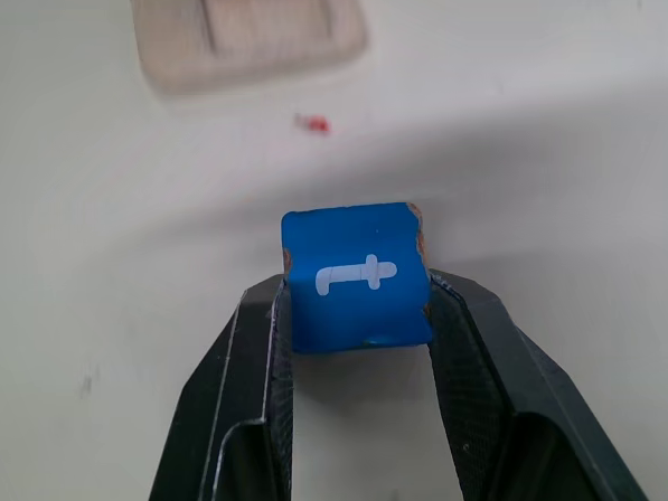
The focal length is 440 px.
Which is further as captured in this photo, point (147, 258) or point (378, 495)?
point (147, 258)

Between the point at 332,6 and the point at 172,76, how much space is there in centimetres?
5.2

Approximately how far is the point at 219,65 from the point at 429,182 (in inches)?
2.65

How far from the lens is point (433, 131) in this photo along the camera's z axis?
12.5 centimetres

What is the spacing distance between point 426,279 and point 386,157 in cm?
4.4

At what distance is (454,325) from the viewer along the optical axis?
7.9 cm

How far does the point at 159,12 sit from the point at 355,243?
93mm

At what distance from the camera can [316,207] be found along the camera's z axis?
0.385 ft

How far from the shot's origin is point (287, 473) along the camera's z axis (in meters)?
0.068

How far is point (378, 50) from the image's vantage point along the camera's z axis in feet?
0.427

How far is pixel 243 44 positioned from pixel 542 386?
4.54 inches

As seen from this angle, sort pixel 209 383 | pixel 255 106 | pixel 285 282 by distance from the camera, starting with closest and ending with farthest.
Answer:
pixel 209 383 < pixel 285 282 < pixel 255 106

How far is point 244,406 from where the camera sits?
0.060m

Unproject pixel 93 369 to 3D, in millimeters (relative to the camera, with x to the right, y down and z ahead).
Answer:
(-57, 28, 102)

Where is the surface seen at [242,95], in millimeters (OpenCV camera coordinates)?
(-26, -43, 122)

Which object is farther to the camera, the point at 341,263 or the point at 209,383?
the point at 341,263

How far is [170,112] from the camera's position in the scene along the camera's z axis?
121 mm

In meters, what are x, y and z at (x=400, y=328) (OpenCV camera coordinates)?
(0.013, 0.016, 0.089)

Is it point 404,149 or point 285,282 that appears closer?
point 285,282

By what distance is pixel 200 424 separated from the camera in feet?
0.193

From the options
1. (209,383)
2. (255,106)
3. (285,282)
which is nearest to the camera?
(209,383)

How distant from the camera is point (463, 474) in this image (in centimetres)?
7.4

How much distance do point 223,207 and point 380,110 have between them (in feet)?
0.171
